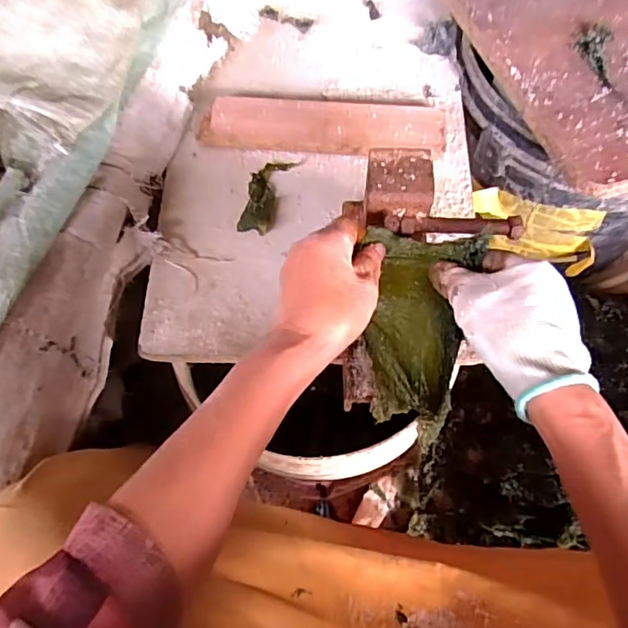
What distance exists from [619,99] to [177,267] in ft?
1.576

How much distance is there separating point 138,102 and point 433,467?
600 mm

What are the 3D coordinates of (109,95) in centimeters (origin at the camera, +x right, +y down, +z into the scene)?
(-20.5, -21.9, 54.8)

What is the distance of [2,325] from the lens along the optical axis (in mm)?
435

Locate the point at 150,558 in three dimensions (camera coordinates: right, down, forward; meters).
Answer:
(-0.082, 0.122, 0.271)

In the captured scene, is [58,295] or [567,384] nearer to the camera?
[567,384]

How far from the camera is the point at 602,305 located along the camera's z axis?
72.2cm

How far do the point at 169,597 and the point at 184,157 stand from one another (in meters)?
0.477

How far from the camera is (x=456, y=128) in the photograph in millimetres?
621

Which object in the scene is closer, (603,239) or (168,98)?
(168,98)

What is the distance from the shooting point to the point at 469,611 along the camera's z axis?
508mm

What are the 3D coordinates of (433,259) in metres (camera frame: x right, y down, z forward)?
(0.093, -0.043, 0.425)

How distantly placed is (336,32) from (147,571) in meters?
0.650

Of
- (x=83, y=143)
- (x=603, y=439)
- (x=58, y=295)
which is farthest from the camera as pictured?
(x=83, y=143)

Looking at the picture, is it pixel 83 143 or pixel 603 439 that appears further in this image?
pixel 83 143

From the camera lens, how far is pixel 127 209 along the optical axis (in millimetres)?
539

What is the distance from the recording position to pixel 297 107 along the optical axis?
2.001 ft

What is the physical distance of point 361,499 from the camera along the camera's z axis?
0.788 meters

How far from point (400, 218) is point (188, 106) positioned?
13.27 inches

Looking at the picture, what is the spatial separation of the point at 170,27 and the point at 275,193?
8.92 inches

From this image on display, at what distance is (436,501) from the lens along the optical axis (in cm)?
75.7

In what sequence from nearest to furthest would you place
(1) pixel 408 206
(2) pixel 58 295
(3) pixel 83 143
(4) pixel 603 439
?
(4) pixel 603 439 < (1) pixel 408 206 < (2) pixel 58 295 < (3) pixel 83 143

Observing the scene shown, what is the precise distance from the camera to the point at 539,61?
58.6 cm
